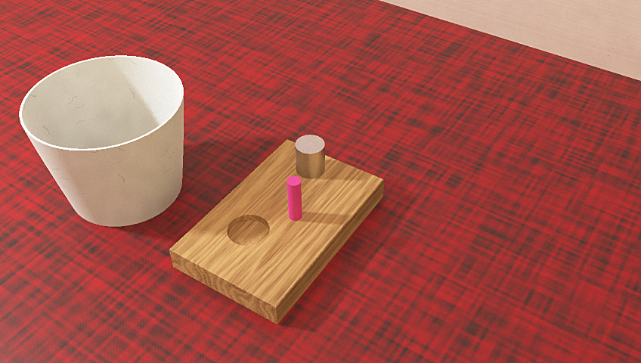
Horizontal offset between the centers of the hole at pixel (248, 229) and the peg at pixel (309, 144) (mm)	57 mm
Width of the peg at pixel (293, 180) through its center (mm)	7 mm
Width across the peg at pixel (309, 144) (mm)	16 mm
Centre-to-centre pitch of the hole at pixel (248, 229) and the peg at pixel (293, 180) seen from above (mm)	26 mm
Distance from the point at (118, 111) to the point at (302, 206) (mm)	129 mm
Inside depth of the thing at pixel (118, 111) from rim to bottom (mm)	60 mm
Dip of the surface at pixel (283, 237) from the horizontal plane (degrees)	0 deg
